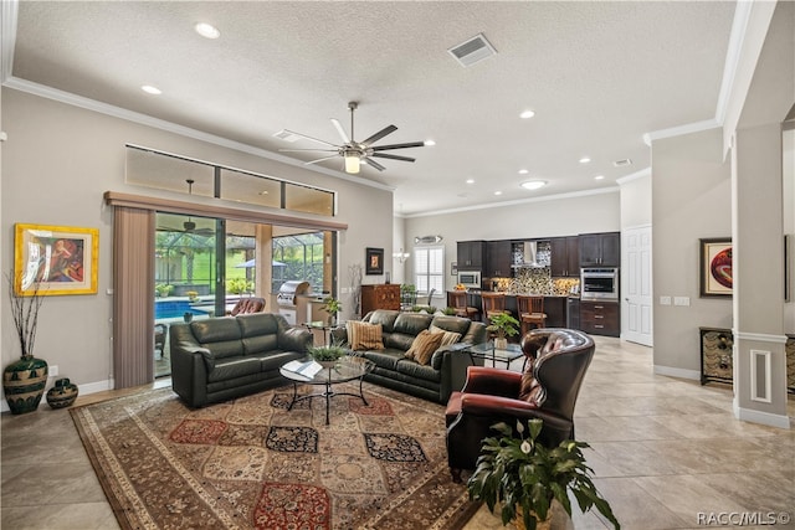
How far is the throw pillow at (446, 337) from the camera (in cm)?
430.1
